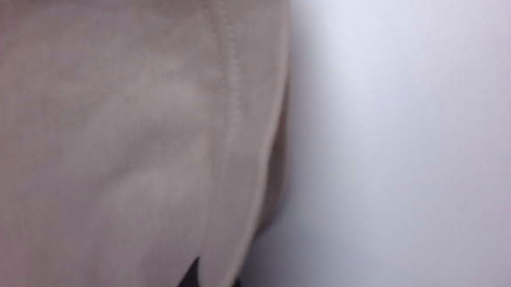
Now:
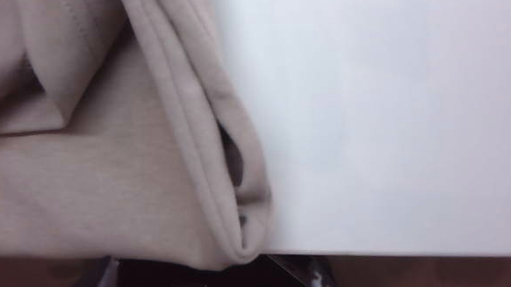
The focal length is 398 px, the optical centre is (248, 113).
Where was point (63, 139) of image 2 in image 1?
out of view
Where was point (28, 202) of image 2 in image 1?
out of view
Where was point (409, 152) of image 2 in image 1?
out of view
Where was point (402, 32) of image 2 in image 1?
out of view
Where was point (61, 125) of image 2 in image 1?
out of view
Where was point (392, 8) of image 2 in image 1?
out of view
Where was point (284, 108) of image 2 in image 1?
out of view
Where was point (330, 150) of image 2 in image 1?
out of view
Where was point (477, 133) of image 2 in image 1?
out of view
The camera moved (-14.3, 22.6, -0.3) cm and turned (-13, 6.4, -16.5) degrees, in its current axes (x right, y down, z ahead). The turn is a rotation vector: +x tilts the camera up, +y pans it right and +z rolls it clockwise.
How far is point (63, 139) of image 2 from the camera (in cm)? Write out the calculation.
Match in image 1: out of view, so can't triangulate
Depth ≈ 15.4 cm
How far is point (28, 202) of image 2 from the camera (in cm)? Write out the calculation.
Match in image 1: out of view, so can't triangulate
Depth ≈ 15.2 cm
